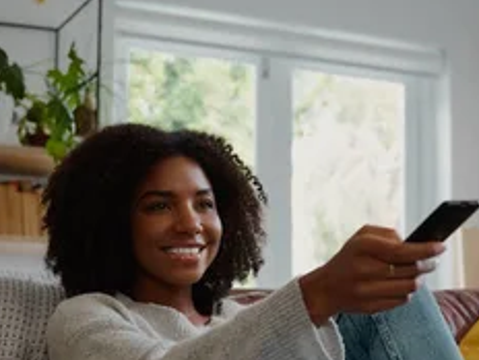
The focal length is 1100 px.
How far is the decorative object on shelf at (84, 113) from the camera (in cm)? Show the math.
Edge pixels: (85, 88), (85, 137)
Real size ≈ 15.9 cm
Size in the image = 137 - 88 = 49 px
Depth = focal length × real size / size in the image = 1100 × 15.9 / 49 = 356.9 cm
